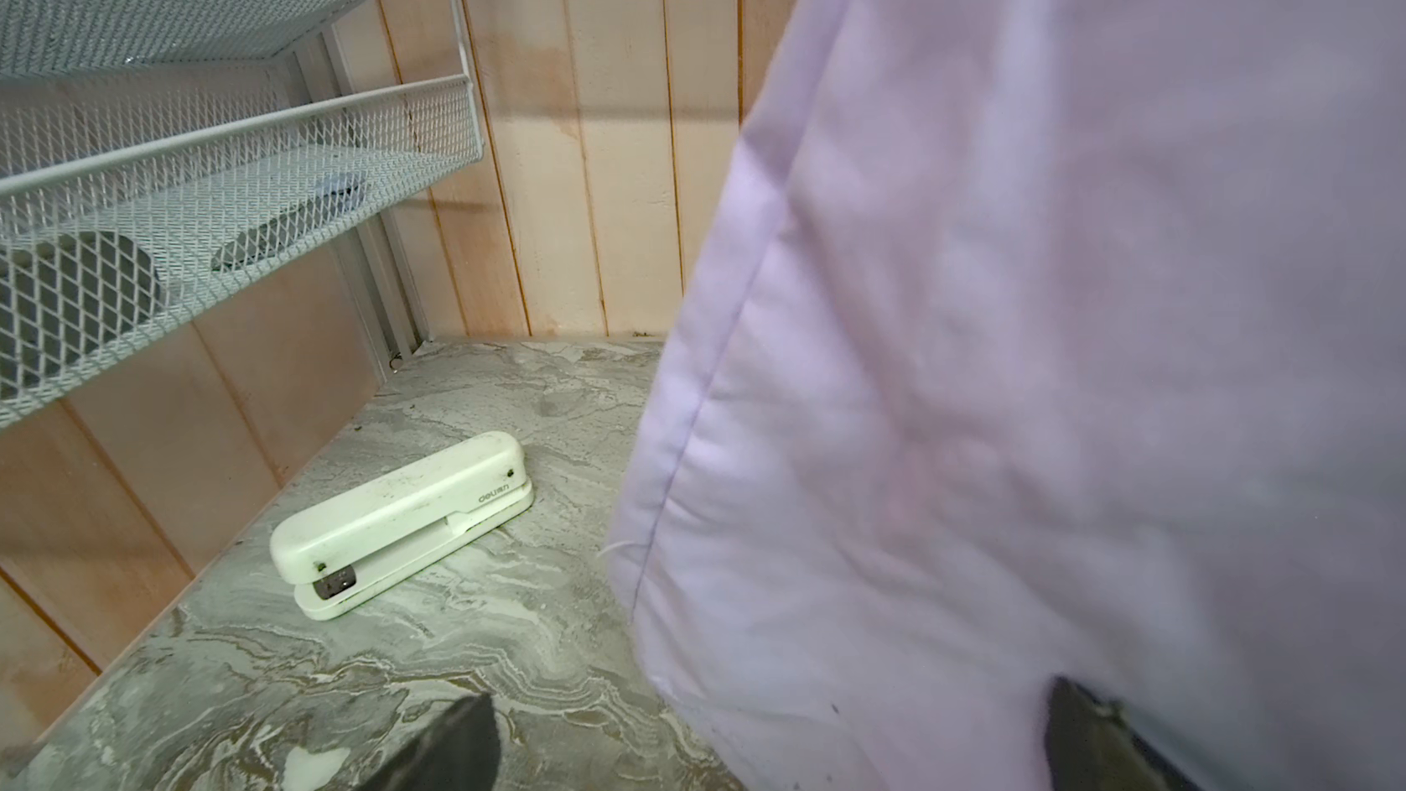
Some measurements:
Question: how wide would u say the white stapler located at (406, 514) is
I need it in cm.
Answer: 4.5 centimetres

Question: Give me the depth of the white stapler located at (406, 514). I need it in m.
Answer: 0.258 metres

